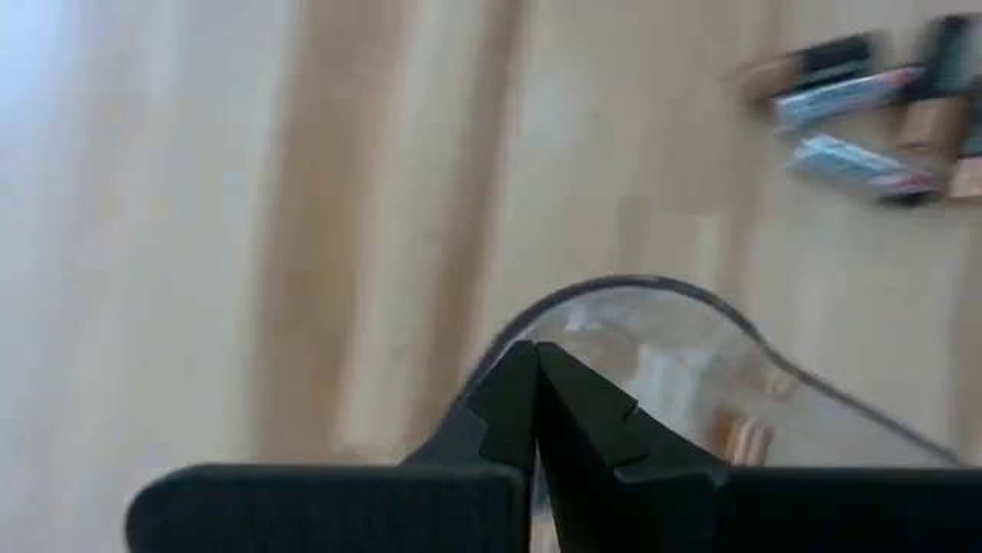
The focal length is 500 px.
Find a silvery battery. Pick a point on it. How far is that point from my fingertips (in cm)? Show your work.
Where the fingertips would meet: at (540, 368), depth ≈ 11.0 cm
Silvery battery: at (864, 92), depth ≈ 18.8 cm
Forward = object depth − fingertip depth = 18.8 − 11.0 = 7.8 cm
Right of the fingertips ≈ 13.2 cm
Down from the fingertips ≈ -9.1 cm
Straight-line distance = √(forward² + right² + down²) = √(7.8² + 13.2² + (-9.1)²) = 17.8 cm
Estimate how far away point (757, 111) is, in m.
0.193
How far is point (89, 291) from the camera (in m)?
0.195
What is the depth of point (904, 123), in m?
0.191
